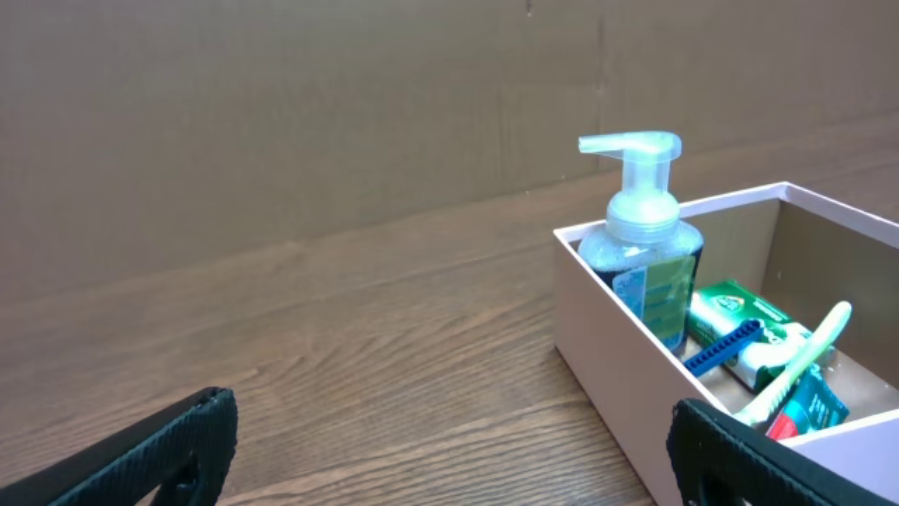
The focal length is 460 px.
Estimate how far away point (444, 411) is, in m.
0.322
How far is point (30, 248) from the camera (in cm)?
53.7
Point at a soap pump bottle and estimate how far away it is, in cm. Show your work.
Location: (641, 252)
Endpoints: (582, 241), (703, 242)
Apparent size = sqrt((703 - 582)**2 + (242 - 241)**2) = 121 px
Physical size ~ 7.6 cm
Depth = focal length * physical size / apparent size = 460 * 7.6 / 121 = 28.9 cm
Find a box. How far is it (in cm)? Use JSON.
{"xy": [806, 250], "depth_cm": 33.0}
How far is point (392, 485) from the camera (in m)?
0.277
